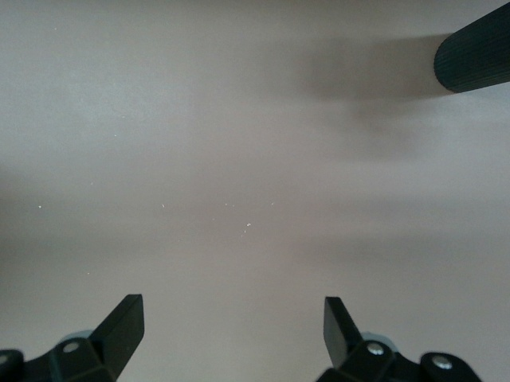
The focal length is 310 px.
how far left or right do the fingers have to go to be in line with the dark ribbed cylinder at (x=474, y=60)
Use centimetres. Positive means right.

30.0

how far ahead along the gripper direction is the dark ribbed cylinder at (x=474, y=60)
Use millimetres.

262

